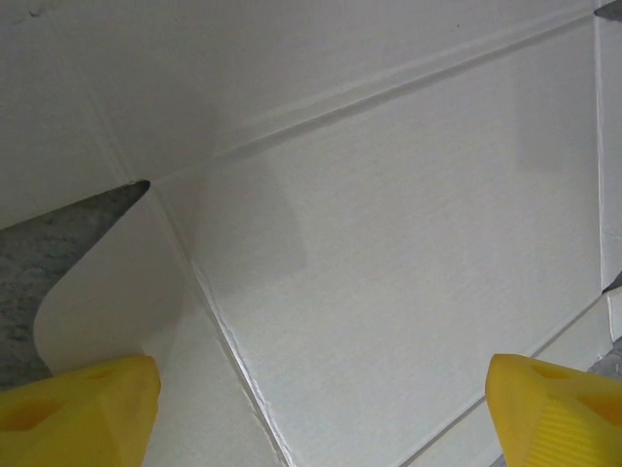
Between point [583, 69] and point [524, 340], how far is it (meters)? Answer in a sentence. -> Between point [524, 340] and point [583, 69], the distance is 0.127 metres.
Tell me the distance from the viewpoint to point [387, 123]. Measure in meters. Answer in a sentence. -> From where the picture was taken, point [387, 123] is about 0.123 metres away.
From where the camera stands, is point [121, 265] or point [524, 340] closer? Answer in a sentence. -> Comparing how far point [121, 265] and point [524, 340] are from the camera, the nearer is point [121, 265].
What's the as-the-crow-flies distance from point [139, 184] to point [458, 342] (meters)? Answer in a sentence. -> Going straight from point [139, 184] to point [458, 342] covers 0.137 metres.
Where along the depth axis is point [458, 342], counting from the camera (meters)? Answer in a sentence. -> The estimated depth of point [458, 342] from the camera is 0.161 metres.
Judging from the image, how far is point [121, 265] from point [387, 123] (meters)? Answer in a sentence. -> Measured point to point, point [121, 265] and point [387, 123] are 0.089 metres apart.
